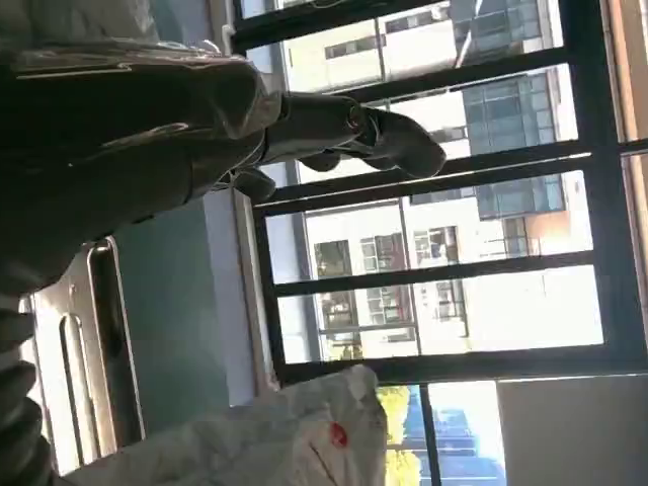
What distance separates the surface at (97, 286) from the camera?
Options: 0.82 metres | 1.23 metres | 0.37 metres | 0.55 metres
0.37 metres
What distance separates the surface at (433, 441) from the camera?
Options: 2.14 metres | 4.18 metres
2.14 metres
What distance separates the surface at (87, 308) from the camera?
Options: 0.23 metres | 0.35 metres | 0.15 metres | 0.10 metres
0.35 metres
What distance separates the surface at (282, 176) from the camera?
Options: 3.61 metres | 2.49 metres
2.49 metres
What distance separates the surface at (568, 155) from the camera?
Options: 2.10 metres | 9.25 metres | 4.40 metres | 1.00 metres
2.10 metres
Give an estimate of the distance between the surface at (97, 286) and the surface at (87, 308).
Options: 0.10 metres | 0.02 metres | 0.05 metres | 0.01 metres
0.02 metres
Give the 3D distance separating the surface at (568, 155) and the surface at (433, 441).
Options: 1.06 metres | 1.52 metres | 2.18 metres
1.52 metres
